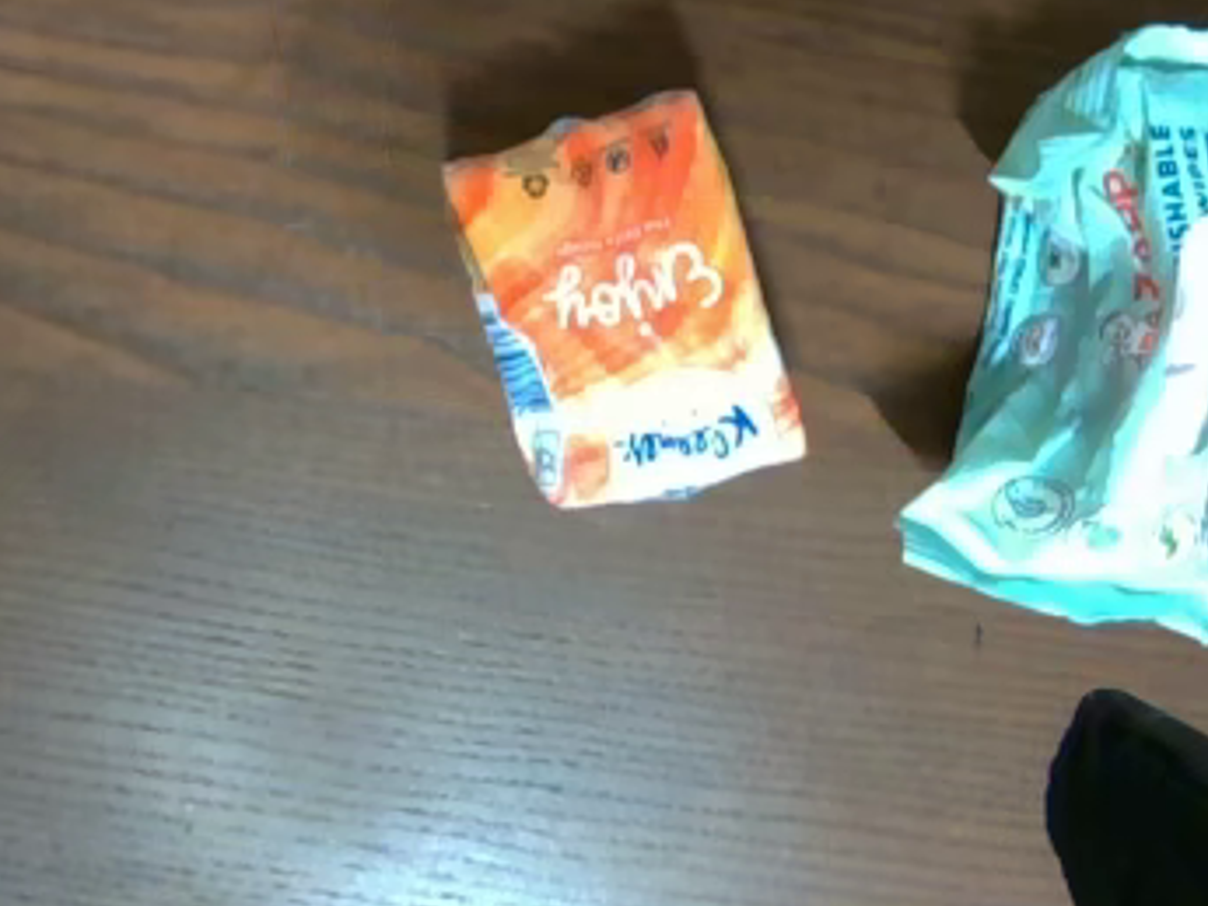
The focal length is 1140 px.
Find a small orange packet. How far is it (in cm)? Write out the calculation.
Location: (625, 299)
Edges: (566, 119), (677, 495)
Size in pixels = √((677 - 566)² + (495 - 119)²) = 392 px
True size ≈ 7.3 cm
Distance from the camera = focal length · true size / size in pixels = 1140 · 7.3 / 392 = 21.2 cm
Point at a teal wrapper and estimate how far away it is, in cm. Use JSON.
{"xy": [1115, 330], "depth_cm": 20.8}
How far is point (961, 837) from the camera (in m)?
0.25
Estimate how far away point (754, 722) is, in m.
0.25
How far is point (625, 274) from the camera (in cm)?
20.6
